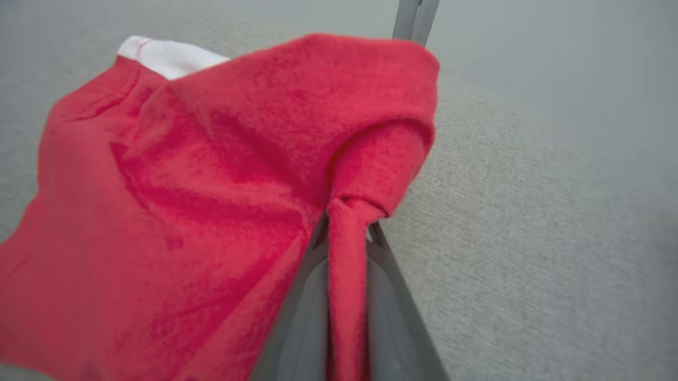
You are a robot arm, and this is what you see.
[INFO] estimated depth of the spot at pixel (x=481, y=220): 6.2 inches
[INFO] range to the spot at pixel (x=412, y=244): 5.7 inches
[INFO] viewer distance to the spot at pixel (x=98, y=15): 11.7 inches
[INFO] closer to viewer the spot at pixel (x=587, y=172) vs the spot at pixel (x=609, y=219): the spot at pixel (x=609, y=219)
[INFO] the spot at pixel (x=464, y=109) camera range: 9.3 inches
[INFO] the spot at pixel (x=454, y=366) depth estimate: 4.4 inches
